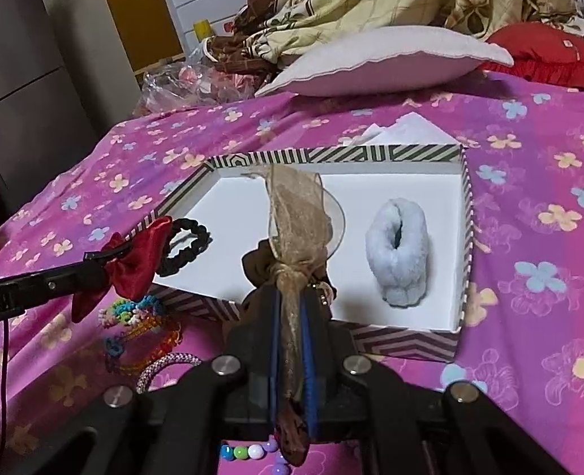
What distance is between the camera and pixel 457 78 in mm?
544

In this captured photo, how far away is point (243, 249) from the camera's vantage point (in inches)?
13.40

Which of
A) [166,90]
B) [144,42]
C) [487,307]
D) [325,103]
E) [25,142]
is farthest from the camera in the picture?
[144,42]

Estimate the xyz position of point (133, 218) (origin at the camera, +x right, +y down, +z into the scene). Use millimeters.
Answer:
(-231, -25, 470)

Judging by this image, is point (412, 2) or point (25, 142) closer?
point (412, 2)

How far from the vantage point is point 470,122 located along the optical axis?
42.4 centimetres

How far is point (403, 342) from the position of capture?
19.2cm

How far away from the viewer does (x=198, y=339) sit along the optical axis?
0.264 meters

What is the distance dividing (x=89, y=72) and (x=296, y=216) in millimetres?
1945

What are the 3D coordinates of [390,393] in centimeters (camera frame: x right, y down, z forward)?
(2.2, 3.5, 6.8)

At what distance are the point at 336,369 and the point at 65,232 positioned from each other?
0.572 metres

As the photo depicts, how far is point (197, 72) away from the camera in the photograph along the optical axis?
0.990 m

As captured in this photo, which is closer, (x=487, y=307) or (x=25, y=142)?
(x=487, y=307)

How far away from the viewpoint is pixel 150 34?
4.051ft

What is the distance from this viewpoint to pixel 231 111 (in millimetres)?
731

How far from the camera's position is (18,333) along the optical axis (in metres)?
0.300

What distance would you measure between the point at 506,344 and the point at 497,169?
0.726ft

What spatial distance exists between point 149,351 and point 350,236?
0.668 ft

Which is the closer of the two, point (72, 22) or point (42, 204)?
point (42, 204)

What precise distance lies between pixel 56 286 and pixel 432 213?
310 millimetres

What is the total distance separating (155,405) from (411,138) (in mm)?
431

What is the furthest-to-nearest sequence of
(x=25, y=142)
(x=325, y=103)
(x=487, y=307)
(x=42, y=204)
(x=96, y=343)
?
(x=25, y=142)
(x=42, y=204)
(x=325, y=103)
(x=96, y=343)
(x=487, y=307)

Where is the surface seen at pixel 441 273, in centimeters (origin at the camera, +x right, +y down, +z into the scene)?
(11.5, 2.9, 25.1)
